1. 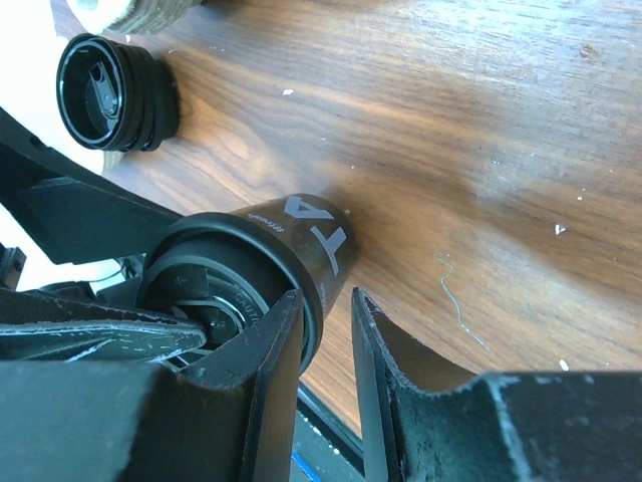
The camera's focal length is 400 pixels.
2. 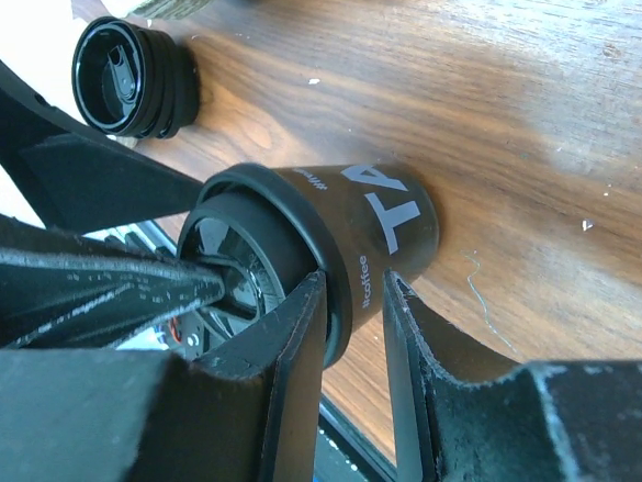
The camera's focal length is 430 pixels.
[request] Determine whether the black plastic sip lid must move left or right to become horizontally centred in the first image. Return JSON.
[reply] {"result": "right"}
